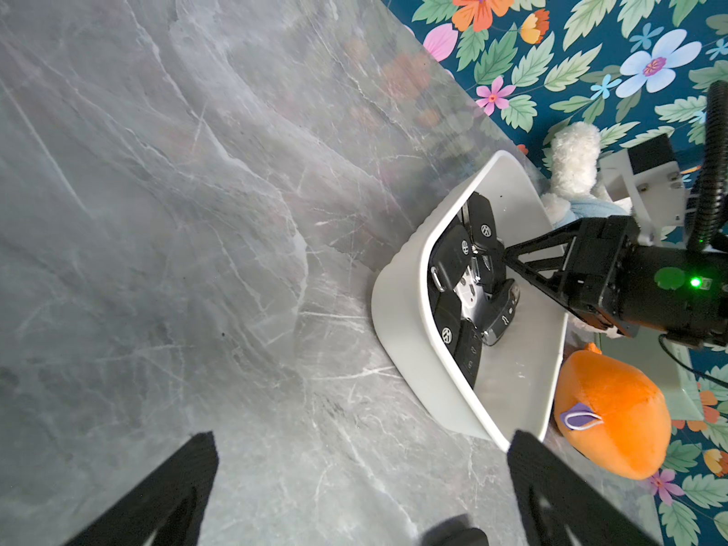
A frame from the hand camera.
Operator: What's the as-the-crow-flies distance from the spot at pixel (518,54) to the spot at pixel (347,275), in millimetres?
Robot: 421 millimetres
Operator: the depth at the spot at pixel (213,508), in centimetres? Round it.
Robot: 14 centimetres
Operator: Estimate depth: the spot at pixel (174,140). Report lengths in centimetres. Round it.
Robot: 18 centimetres
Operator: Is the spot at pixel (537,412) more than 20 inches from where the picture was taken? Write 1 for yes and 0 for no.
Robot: 0
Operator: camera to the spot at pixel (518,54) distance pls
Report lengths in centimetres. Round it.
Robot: 43 centimetres
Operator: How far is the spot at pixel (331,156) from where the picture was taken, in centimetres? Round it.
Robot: 25 centimetres
